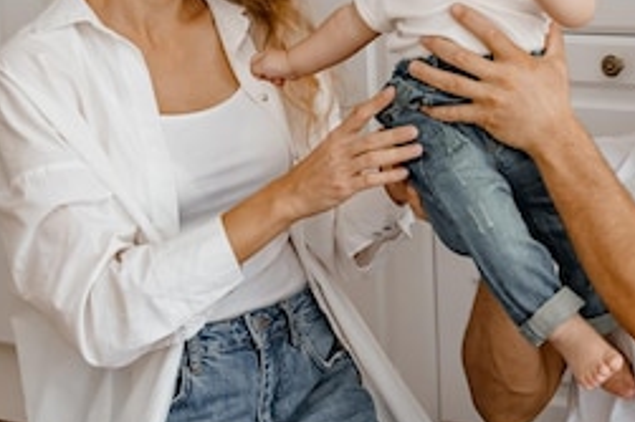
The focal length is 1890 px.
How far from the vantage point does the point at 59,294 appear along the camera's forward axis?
2145 millimetres

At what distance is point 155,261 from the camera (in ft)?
6.92

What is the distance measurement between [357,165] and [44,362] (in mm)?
517

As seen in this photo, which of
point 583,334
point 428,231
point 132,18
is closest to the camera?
point 583,334

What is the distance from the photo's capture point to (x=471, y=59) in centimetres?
202

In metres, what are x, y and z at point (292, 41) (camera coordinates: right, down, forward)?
(-0.03, -0.22, 2.45)

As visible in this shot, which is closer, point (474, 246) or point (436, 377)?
point (474, 246)

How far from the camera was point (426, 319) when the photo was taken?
290 centimetres

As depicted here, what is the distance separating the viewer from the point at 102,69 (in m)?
2.28

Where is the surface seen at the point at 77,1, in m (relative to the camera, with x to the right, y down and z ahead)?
(-0.29, -0.26, 2.31)

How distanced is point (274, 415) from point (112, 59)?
48cm

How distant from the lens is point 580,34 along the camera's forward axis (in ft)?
8.58

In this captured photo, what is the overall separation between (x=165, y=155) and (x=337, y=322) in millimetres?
312

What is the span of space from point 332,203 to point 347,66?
0.83m

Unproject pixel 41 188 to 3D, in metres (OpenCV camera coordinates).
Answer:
(-0.32, -0.03, 2.18)

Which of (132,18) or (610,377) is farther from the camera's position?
(132,18)

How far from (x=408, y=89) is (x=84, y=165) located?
399 mm

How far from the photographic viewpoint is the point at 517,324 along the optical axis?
203 centimetres

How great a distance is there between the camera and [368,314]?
2976 mm

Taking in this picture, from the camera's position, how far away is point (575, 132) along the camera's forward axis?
2.00 metres

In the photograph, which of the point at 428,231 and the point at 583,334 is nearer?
the point at 583,334

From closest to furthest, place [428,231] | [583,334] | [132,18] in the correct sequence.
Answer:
[583,334] < [132,18] < [428,231]

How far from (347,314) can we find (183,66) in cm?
38
